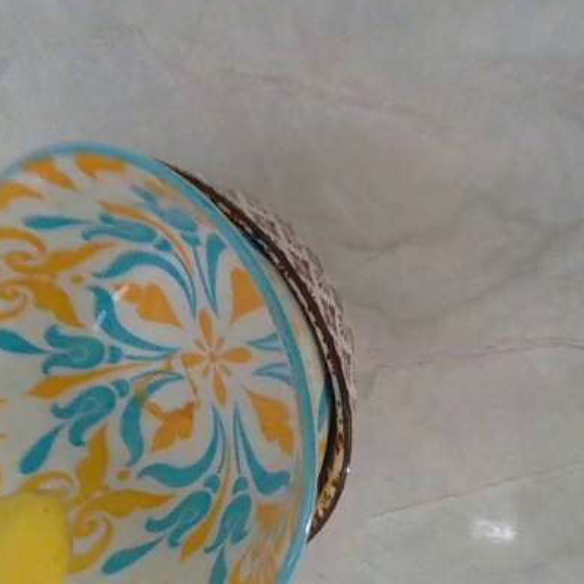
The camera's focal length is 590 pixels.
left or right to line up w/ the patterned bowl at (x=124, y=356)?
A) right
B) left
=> B
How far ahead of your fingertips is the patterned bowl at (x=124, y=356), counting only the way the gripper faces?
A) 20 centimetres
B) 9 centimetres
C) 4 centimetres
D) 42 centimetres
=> B
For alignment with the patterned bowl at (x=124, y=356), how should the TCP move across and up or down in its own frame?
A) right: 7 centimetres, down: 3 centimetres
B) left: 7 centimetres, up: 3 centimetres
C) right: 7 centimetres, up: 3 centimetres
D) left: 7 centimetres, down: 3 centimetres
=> D
